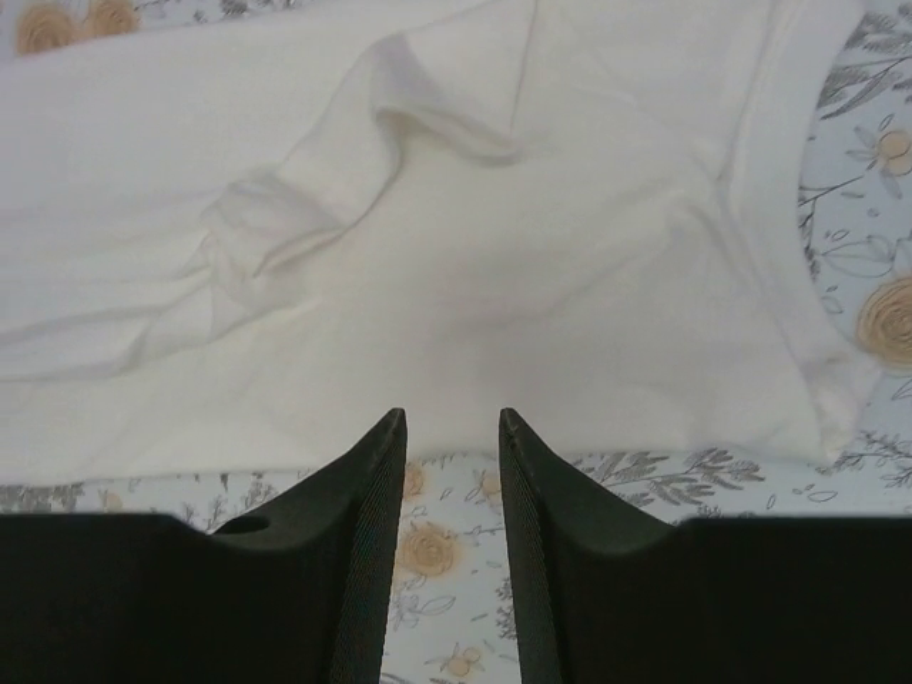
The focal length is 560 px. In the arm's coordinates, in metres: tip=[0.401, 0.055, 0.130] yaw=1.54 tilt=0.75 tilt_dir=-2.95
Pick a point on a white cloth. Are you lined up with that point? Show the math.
White cloth: pixel (287, 227)
Where the gripper would land, going straight down: (504, 355)
Offset right in the picture ≈ -0.092 m
Offset up in the picture ≈ 0.057 m
Picture right, in the arm's axes = (cos(yaw), sin(yaw)) = (cos(1.54), sin(1.54)) = (0.031, 1.000)
Picture up, in the arm's axes = (-sin(yaw), cos(yaw)) = (-1.000, 0.031)
Move = offset right × picture right + offset up × picture up = -0.092 × (0.031, 1.000) + 0.057 × (-1.000, 0.031) = (-0.060, -0.090) m
New position = tip + move = (0.401, 0.055) + (-0.060, -0.090) = (0.341, -0.035) m
Length of the move = √((-0.060)² + (-0.090)²) = 0.108 m
Lined up (within 0.02 m)? 0.108 ≥ 0.02, so no
